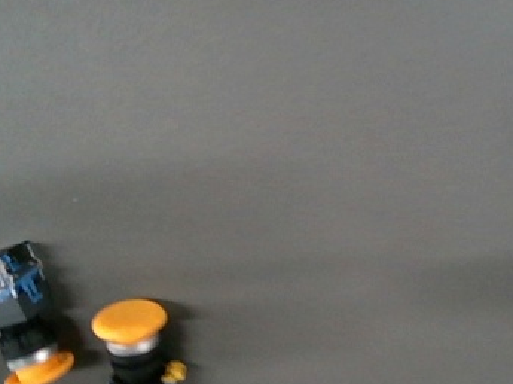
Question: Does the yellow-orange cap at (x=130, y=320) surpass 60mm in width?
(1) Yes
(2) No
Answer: 2

